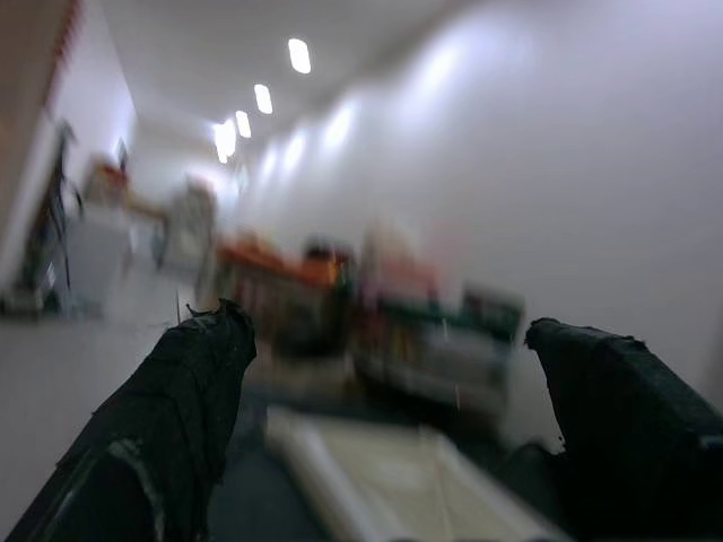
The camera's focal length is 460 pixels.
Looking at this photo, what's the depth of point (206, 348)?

7.9 centimetres.

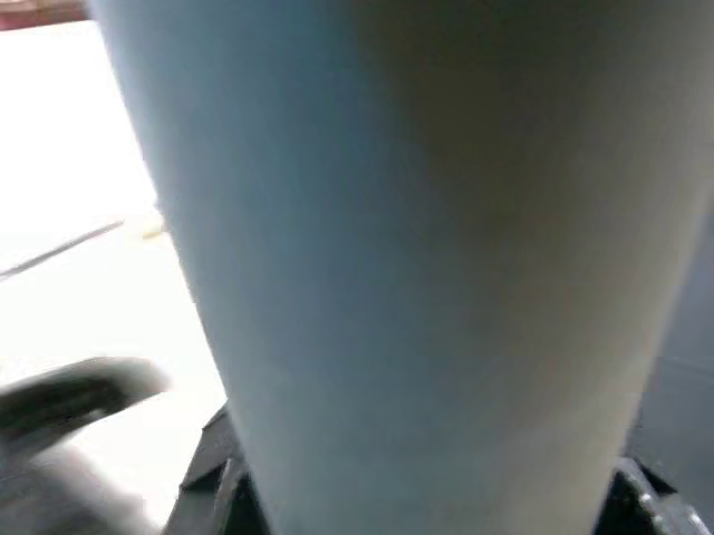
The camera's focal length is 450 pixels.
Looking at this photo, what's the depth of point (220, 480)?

6.8 centimetres.

